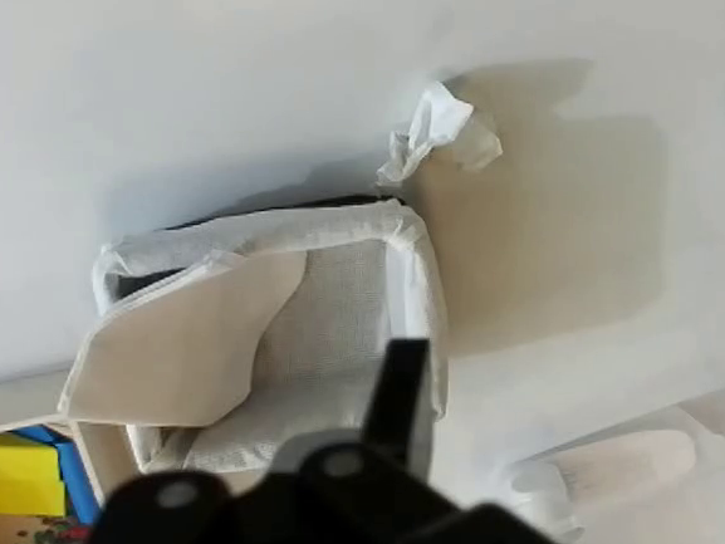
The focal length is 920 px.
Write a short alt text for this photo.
A fabric-lined basket and a crumpled white tissue on a pale surface, seen past a dark, blurry gripper.
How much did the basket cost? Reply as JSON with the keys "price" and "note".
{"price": null, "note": "The photo doesn't show what the basket cost, so I can't tell."}
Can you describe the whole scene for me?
A basket with a pale cloth lining sits on a whitish surface, with a flat beige piece leaning inside it and a crumpled white tissue lying just beyond it. Part of a box with yellow and blue things in it shows at the lower left, and a pale object lies at the lower right. Dark, out-of-focus gripper parts cover the bottom of the view.
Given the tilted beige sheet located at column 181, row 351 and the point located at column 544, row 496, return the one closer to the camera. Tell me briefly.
The tilted beige sheet sits closer.
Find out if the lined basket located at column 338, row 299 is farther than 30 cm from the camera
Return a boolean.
True
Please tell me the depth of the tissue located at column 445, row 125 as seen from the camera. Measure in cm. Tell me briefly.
I'd estimate 54.2 cm.
